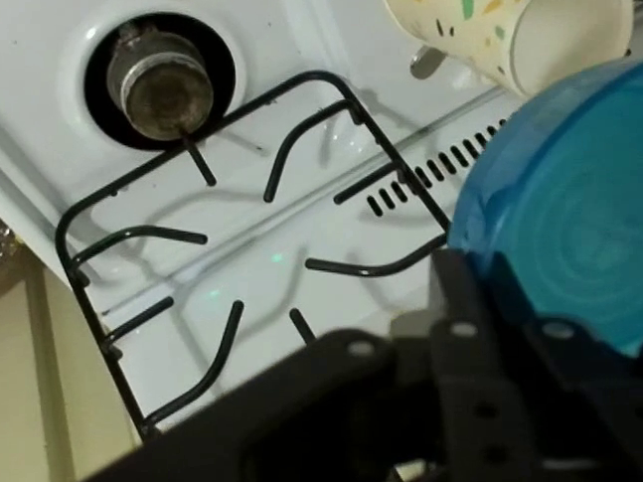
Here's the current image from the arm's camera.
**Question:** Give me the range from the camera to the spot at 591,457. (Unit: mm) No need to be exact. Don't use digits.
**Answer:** One hundred millimetres.

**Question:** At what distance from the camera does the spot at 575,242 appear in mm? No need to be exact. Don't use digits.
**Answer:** Two hundred fifteen millimetres.

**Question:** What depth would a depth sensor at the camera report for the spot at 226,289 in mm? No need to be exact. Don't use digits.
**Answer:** Five hundred fifty-seven millimetres.

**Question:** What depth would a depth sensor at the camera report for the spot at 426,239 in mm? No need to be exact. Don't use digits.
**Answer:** Five hundred thirty millimetres.

